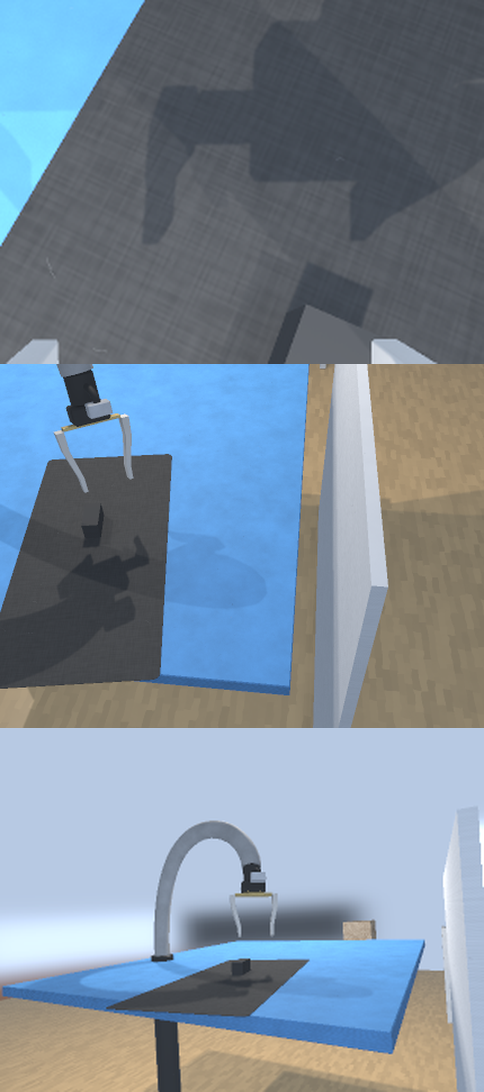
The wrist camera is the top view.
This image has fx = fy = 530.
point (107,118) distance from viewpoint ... 27 cm
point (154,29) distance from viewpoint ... 29 cm
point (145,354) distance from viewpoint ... 23 cm
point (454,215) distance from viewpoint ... 28 cm
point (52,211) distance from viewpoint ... 25 cm
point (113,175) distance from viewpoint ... 26 cm
